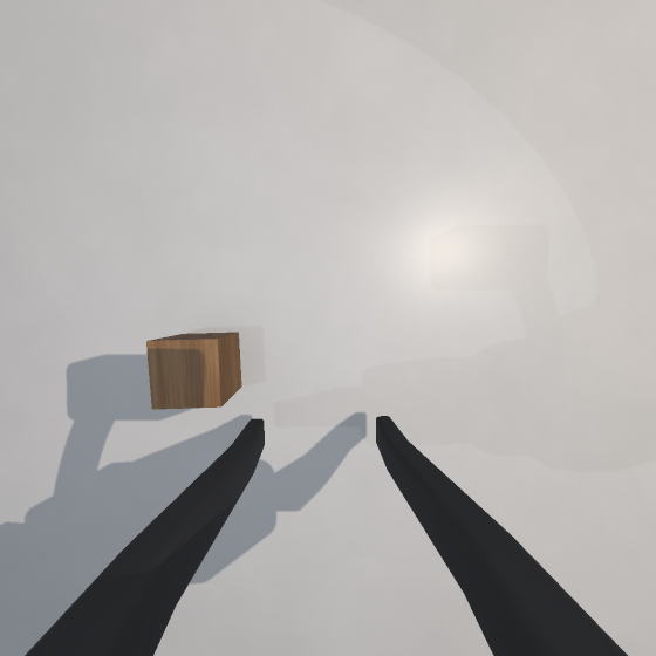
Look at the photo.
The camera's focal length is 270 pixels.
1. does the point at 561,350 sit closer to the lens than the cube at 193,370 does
no
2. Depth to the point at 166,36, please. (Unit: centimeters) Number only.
13.7
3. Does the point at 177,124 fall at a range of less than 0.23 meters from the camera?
yes
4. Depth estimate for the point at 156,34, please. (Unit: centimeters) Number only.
13.7
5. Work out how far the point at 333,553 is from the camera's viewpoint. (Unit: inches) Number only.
6.4
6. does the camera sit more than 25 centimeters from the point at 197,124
no
